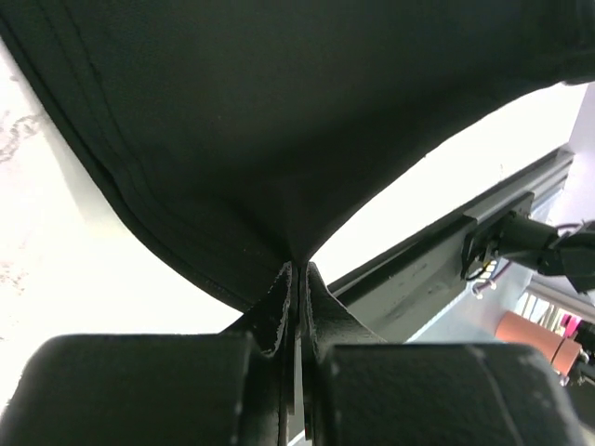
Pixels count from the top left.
So how far is the spot at pixel (376, 24) from the point at pixel (280, 111)? 8.3 cm
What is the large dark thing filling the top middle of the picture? A piece of black cloth
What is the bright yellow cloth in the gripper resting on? The cloth is black, not yellow; it's on a pale surface.
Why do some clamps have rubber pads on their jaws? The pads improve grip and help keep the clamp from marking whatever it holds.
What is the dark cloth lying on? The dark cloth is lying on a white, speckled surface.
